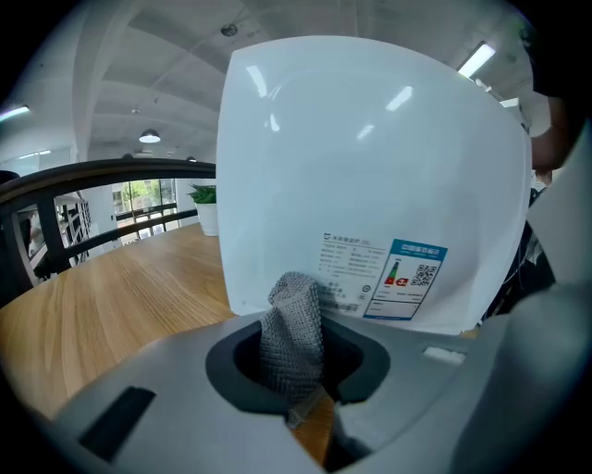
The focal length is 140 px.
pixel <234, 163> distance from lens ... 3.1 inches.
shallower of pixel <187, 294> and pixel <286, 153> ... Pixel <286, 153>.
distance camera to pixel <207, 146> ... 215.8 inches.
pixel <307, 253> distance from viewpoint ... 3.5 inches.
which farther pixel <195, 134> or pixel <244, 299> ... Pixel <195, 134>.
